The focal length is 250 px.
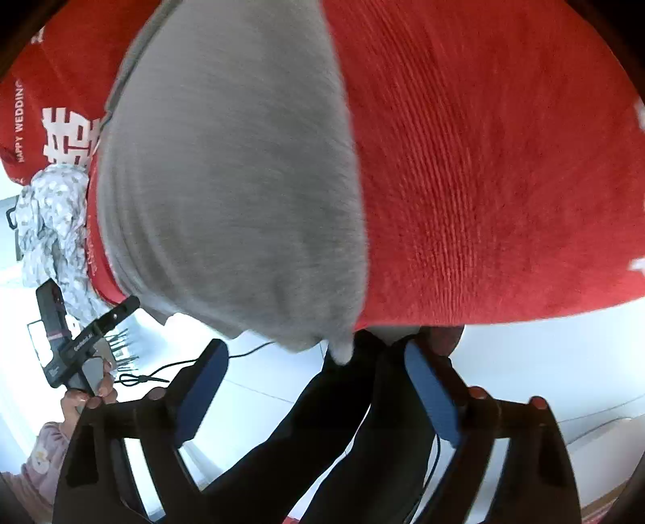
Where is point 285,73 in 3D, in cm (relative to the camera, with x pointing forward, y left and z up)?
(5.3, 0.9, 5.7)

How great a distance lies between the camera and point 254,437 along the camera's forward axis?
1.08 metres

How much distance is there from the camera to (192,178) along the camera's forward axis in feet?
0.29

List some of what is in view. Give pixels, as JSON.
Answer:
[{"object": "crumpled pale patterned cloth", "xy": [53, 218]}]

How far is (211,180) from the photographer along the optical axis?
85 millimetres

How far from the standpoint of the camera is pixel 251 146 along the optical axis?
70mm

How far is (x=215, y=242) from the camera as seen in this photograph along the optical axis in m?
0.10

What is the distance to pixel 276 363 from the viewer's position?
32.51 inches

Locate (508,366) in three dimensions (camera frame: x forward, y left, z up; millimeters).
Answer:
(444, -476, -227)

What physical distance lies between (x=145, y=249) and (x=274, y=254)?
0.351 feet

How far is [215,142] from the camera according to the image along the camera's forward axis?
75 mm

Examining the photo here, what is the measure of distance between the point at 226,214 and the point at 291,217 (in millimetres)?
30

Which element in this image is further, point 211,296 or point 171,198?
point 211,296

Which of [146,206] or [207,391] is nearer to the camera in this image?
[207,391]

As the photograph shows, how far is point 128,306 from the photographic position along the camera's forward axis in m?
0.22

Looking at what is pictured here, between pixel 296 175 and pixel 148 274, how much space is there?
144 mm

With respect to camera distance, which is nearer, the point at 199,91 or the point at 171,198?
the point at 199,91

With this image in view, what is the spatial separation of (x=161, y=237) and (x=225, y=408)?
1.33 m
